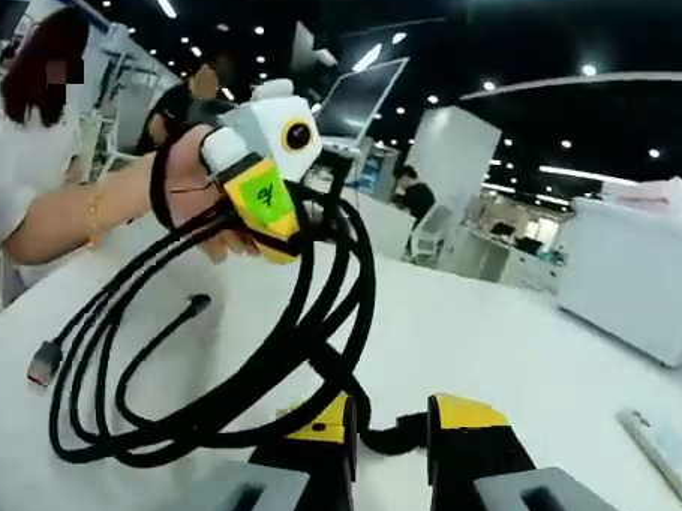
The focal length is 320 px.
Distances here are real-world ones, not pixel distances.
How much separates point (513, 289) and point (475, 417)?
777 millimetres

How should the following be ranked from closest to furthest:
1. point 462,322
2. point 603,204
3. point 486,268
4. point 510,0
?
point 462,322, point 603,204, point 510,0, point 486,268

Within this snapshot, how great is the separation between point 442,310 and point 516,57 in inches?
149.94

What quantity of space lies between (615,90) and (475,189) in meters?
2.83

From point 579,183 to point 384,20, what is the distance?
513.3cm

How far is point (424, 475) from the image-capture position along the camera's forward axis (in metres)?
0.13

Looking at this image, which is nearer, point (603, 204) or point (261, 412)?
point (261, 412)

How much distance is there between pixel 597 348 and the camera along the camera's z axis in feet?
1.30

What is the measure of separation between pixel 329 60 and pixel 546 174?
4.61 meters

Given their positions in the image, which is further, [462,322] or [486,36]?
[486,36]

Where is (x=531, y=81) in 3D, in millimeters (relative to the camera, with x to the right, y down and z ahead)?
(2255, -2174, 2954)

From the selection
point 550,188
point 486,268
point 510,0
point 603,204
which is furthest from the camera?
point 550,188

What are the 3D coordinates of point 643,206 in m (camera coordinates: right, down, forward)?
(0.646, -0.104, 0.445)

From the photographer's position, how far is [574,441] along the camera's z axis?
0.16m

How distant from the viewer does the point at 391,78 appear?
2.071 ft

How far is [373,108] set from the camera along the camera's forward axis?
643 millimetres

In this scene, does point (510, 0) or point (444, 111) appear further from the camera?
point (444, 111)

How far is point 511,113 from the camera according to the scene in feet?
13.45

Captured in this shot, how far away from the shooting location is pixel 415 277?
1.783 feet

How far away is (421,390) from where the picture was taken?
0.21 m

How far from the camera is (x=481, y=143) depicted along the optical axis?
467.3 centimetres

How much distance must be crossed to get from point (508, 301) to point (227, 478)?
63.3cm

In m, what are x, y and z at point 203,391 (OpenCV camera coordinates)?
(-0.081, 0.076, 0.157)
